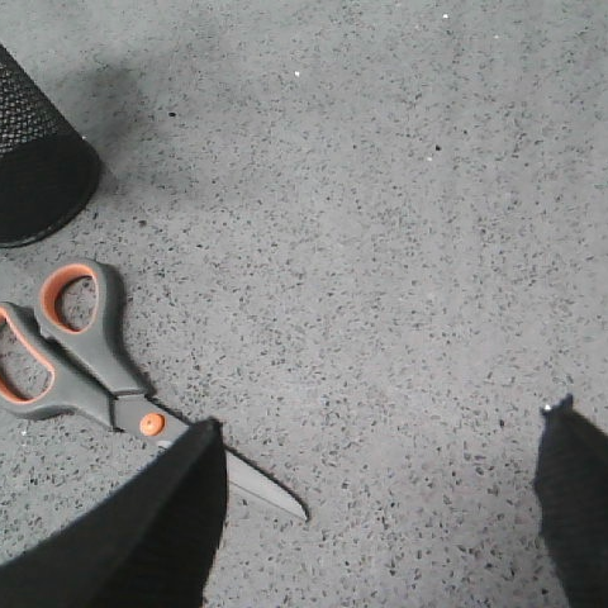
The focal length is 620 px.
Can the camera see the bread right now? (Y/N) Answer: N
Sideways move to line up with the bin @ (x=20, y=160), please. (in millimetres)
Write 'null' for anything that's not in the picture. Answer: 187 left
Quick one: depth of the scissors @ (x=91, y=375)? (in millimetres) Leave out the unit. Write 'null' for anything that's not in the picture. Answer: 292
